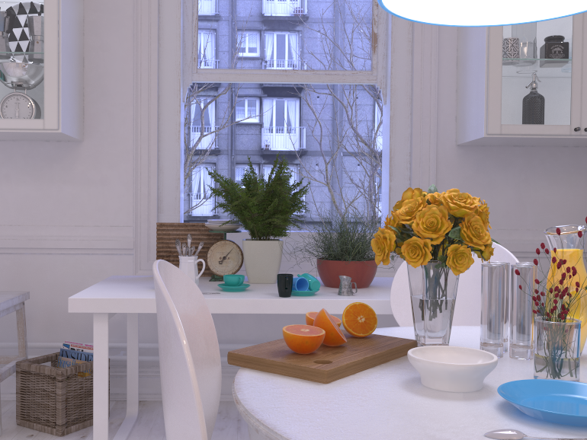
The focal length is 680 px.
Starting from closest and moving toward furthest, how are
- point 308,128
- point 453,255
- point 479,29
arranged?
point 453,255, point 479,29, point 308,128

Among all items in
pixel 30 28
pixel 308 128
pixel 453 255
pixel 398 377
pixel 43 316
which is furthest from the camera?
pixel 308 128

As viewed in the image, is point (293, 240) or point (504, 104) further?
point (293, 240)

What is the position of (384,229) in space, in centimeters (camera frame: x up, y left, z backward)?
(-2, -18, -138)

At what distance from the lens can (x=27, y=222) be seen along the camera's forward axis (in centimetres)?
319

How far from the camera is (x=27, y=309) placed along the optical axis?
3.19 meters

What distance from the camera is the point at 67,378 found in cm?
269

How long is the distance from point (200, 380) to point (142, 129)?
2219 millimetres

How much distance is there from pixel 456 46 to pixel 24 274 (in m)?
2.35

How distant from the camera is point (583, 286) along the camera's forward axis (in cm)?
137

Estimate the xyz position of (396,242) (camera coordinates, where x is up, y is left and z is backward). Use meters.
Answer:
(-0.05, -0.21, -1.39)

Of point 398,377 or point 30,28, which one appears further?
point 30,28

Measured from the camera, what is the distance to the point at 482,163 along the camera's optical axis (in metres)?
3.34

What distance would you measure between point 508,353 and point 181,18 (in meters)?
2.43

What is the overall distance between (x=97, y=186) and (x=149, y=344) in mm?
799

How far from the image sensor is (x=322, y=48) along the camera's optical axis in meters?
3.42

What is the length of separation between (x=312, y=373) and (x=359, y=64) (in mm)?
2526

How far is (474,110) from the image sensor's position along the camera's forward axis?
306cm

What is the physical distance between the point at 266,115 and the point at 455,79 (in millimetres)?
3451

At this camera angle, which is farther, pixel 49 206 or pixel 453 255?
pixel 49 206

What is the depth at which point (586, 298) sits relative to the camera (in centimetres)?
137

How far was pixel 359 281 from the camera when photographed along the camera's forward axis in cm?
257

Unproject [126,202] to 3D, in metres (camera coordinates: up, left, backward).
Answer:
(0.09, 0.80, -3.22)
